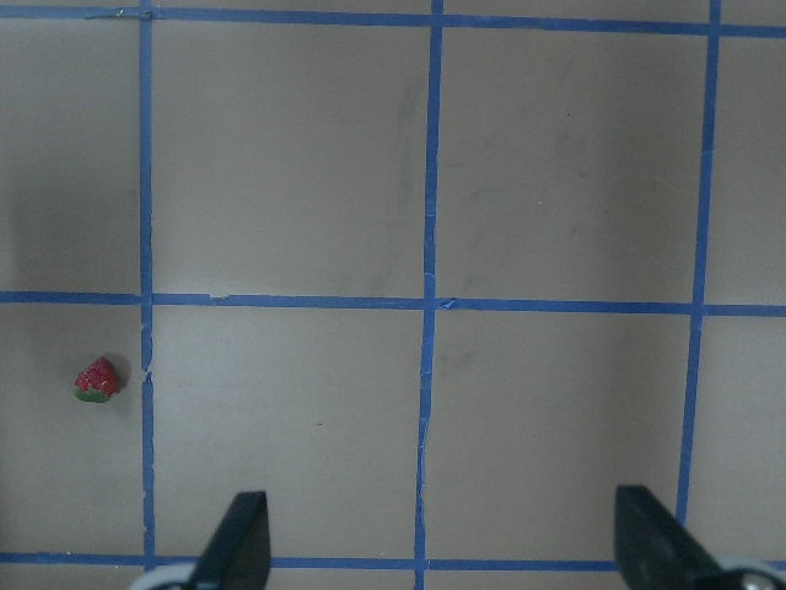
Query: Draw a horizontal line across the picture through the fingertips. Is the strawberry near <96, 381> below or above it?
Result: Above
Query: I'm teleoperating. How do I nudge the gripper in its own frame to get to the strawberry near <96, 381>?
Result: Left by 26.3 cm / down by 4.5 cm / forward by 30.6 cm
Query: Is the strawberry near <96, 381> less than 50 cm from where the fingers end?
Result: Yep
